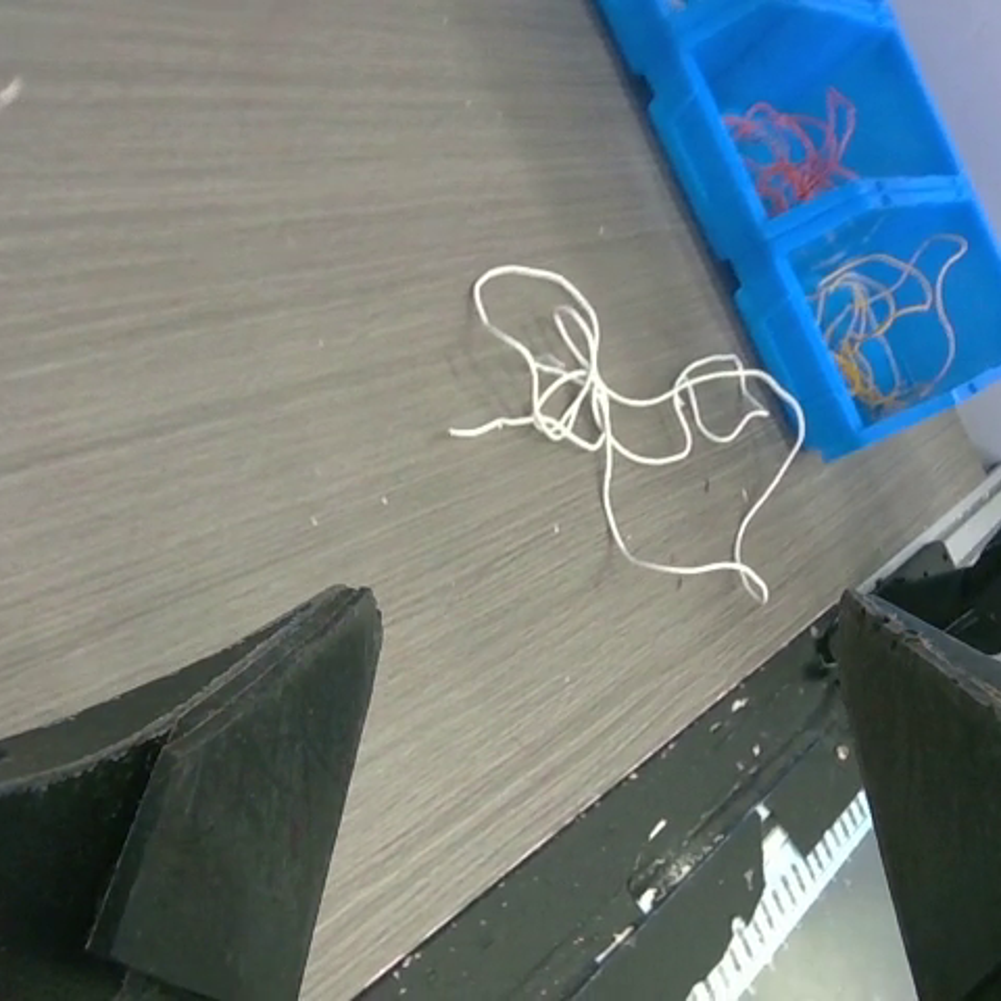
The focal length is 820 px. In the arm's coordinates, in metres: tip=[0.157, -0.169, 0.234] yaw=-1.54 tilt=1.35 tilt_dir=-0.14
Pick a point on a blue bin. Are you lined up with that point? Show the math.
Blue bin: at (791, 328)
Where the gripper would land if lowered straight down: (247, 739)
Offset right in the image ≈ 0.289 m
Offset up in the image ≈ 0.288 m
Image right, in the arm's axes = (cos(yaw), sin(yaw)) = (cos(-1.54), sin(-1.54)) = (0.031, -1.000)
Image up, in the arm's axes = (-sin(yaw), cos(yaw)) = (1.000, 0.031)
Move = offset right × image right + offset up × image up = 0.289 × (0.031, -1.000) + 0.288 × (1.000, 0.031) = (0.297, -0.280) m
Goal = tip + move = (0.157, -0.169) + (0.297, -0.280) = (0.454, -0.449) m
Distance to move = √(0.297² + (-0.280)²) = 0.408 m
Lined up (within 0.02 m)? 0.408 ≥ 0.02, so no
